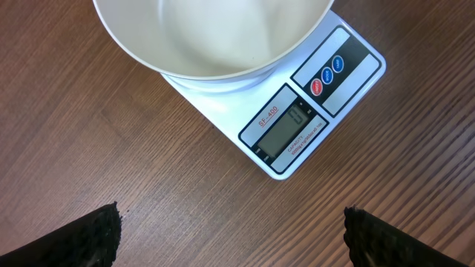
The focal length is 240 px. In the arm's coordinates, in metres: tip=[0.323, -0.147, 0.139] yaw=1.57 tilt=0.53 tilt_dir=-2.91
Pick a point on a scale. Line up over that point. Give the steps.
Scale: at (277, 117)
Spot straight below the gripper: (256, 176)
Gap right in the image ≈ 0.021 m
Gap up in the image ≈ 0.057 m
Image right, in the arm's axes = (cos(yaw), sin(yaw)) = (cos(1.57), sin(1.57)) = (0.001, 1.000)
Image up, in the arm's axes = (-sin(yaw), cos(yaw)) = (-1.000, 0.001)
Move = gap right × image right + gap up × image up = 0.021 × (0.001, 1.000) + 0.057 × (-1.000, 0.001) = (-0.057, 0.021) m
Goal = tip + move = (0.323, -0.147) + (-0.057, 0.021) = (0.266, -0.126) m
Length of the move = √((-0.057)² + 0.021²) = 0.061 m
Lined up before the move (within 0.02 m)? 0.061 ≥ 0.02, so no
